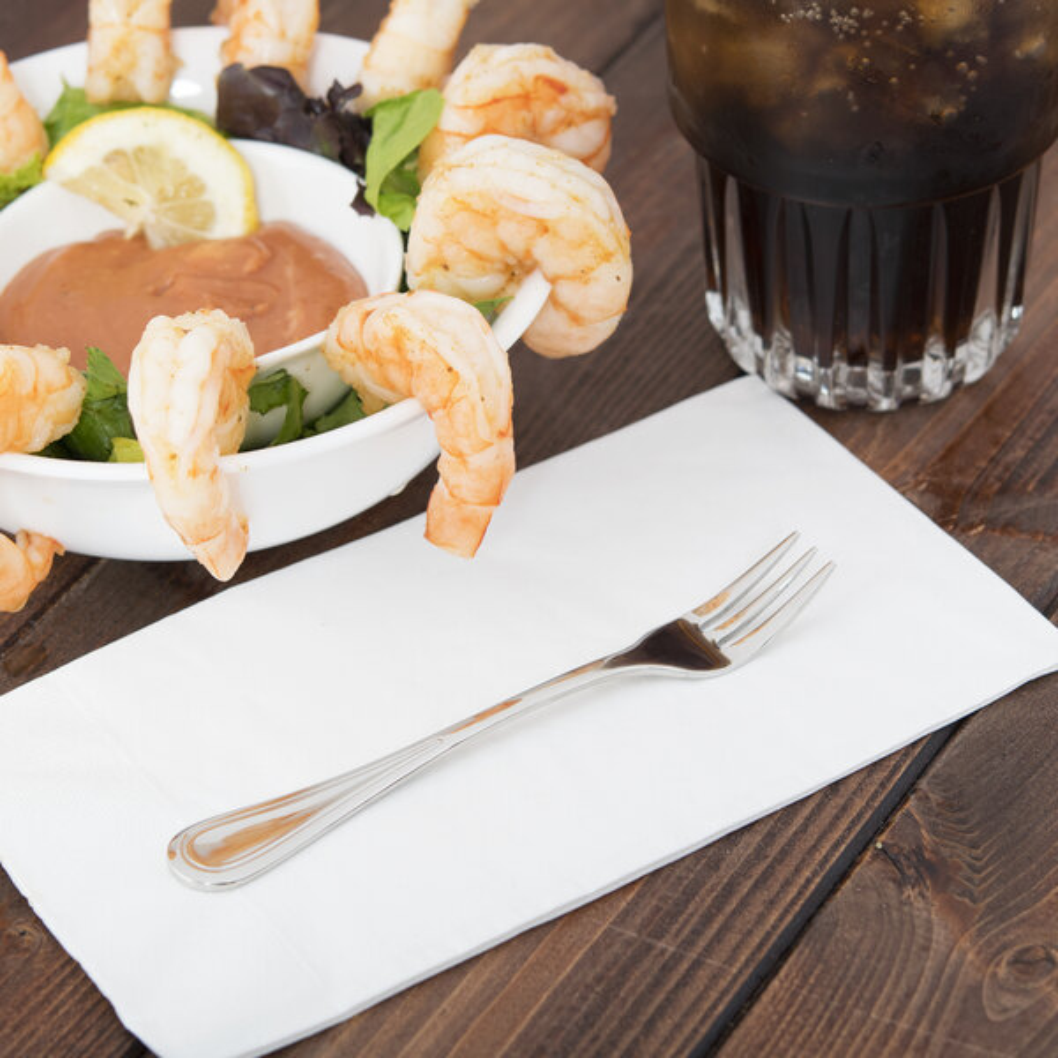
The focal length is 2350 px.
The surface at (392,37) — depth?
Around 55.3 centimetres.

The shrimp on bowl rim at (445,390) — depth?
Around 45.9 centimetres.

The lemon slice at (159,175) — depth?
Around 54.8 centimetres.

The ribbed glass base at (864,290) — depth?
Around 52.3 centimetres.

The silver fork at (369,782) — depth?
Around 44.8 centimetres.

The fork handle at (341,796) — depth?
Around 44.6 centimetres.

